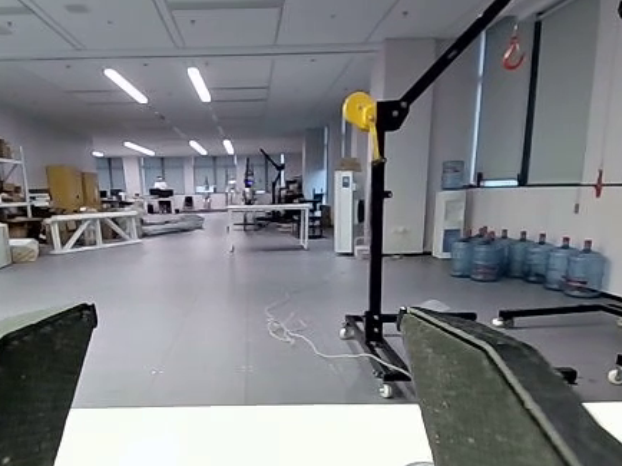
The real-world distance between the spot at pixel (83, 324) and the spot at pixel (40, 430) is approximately 0.9 inches.
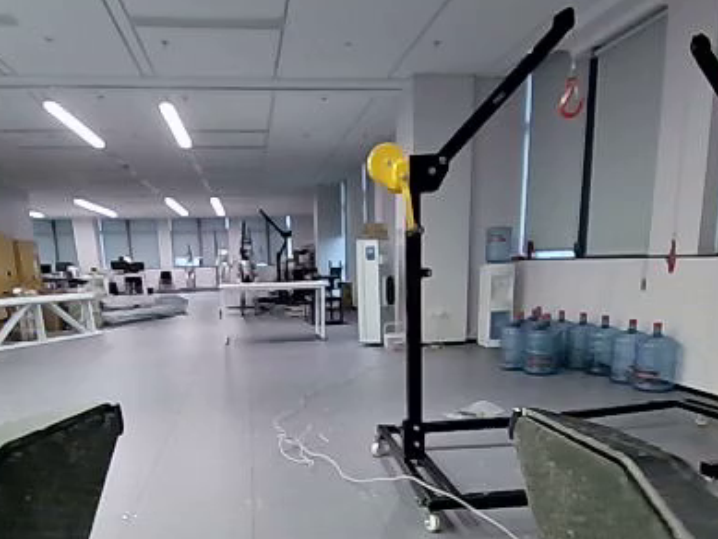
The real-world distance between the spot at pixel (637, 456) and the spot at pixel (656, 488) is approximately 0.2 inches.
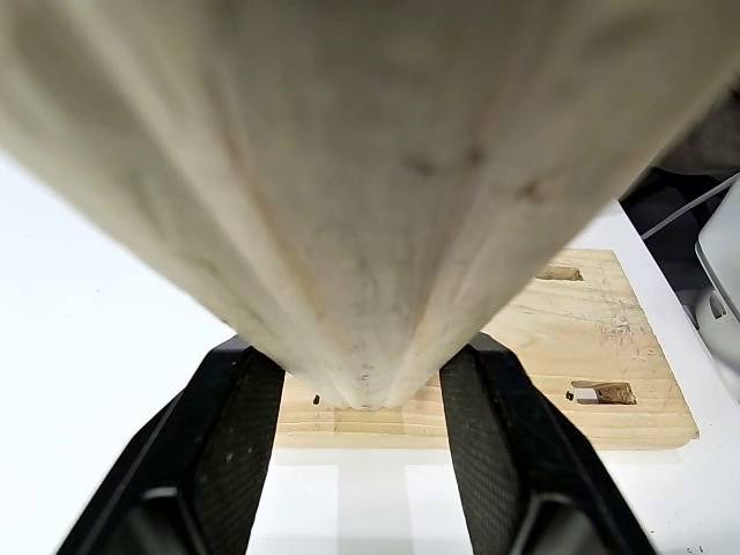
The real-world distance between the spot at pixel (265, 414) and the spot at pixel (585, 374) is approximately 6.1 inches.
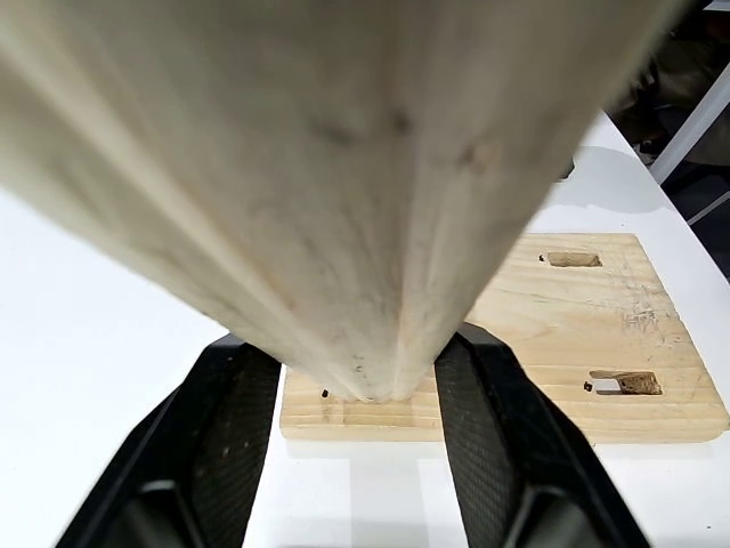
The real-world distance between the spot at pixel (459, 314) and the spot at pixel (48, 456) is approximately 10.0 inches.
